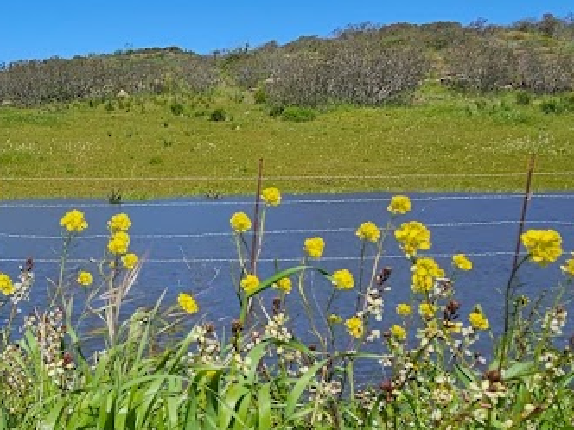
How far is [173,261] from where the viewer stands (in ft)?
33.2

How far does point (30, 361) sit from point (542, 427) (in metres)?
1.61

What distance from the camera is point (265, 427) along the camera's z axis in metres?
2.27

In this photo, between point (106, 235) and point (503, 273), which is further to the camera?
point (106, 235)

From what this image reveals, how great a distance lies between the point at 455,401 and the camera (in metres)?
2.69

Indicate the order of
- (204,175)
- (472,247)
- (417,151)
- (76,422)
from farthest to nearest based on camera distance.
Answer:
(417,151), (204,175), (472,247), (76,422)

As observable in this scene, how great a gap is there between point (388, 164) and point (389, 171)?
1.19 meters

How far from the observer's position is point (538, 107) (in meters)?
39.2

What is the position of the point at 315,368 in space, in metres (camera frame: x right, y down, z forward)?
(0.07, 0.42, 2.42)

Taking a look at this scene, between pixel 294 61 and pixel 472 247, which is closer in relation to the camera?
pixel 472 247

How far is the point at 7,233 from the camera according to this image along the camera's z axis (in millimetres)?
12536

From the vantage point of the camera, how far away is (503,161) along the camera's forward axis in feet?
75.2

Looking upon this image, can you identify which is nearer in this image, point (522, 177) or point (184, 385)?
point (184, 385)

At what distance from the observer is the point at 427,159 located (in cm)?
2312

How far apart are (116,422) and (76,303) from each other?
473cm

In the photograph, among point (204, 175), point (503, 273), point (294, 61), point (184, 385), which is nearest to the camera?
point (184, 385)

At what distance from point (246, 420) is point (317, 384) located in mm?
557

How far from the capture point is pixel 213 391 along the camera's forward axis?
7.51ft

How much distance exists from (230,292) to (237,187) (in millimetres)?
9965

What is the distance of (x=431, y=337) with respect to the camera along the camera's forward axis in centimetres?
272

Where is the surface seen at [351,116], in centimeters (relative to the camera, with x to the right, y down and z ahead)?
(230, -390, 3599)

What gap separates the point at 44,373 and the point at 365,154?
21705 mm

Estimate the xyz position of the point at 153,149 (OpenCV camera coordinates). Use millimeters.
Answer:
(-3846, -1903, 24475)
